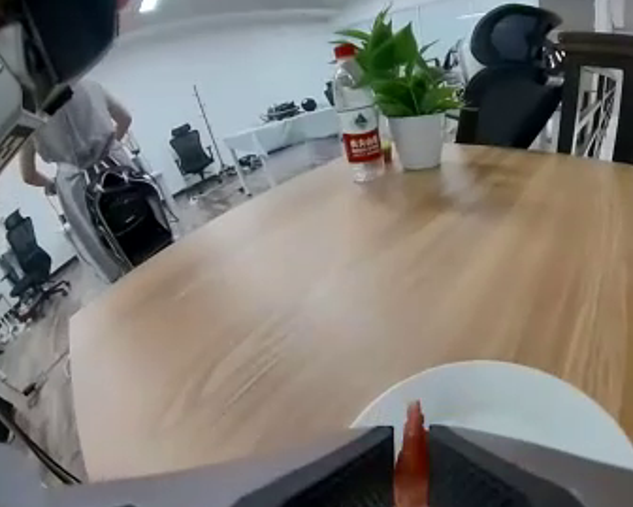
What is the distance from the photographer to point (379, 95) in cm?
44.4

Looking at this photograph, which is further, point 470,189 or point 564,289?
point 470,189

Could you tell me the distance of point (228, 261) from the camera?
1.317 ft

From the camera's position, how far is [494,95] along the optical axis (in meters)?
0.546

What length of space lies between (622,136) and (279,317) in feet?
2.612

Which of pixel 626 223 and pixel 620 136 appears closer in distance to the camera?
pixel 626 223

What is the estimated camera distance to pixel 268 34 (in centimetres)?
522.3

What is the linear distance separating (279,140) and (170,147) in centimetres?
296.4

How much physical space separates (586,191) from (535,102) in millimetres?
584

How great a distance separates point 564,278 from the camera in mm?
185

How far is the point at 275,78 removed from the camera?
218.25 inches

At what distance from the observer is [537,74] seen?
0.522 m

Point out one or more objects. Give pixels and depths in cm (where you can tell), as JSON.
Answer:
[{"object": "white plate", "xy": [537, 408], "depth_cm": 10.9}, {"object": "shrimp", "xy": [409, 481]}]

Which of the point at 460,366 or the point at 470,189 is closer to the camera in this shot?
the point at 460,366

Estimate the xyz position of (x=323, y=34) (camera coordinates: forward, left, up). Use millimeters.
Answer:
(5570, 126, 4665)

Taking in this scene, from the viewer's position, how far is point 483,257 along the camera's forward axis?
0.245 metres

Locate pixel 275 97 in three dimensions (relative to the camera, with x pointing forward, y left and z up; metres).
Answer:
(5.652, 0.923, 3.111)

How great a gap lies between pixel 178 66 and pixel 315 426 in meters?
6.371
